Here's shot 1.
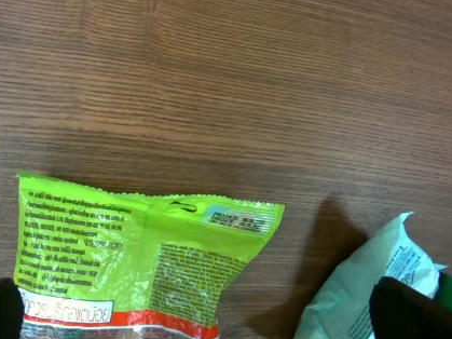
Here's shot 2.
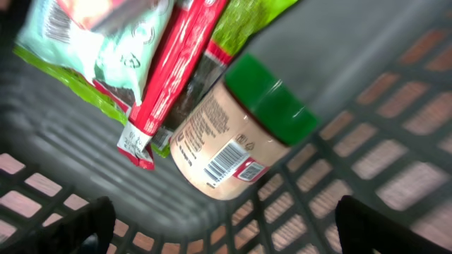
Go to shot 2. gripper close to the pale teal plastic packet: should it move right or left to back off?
right
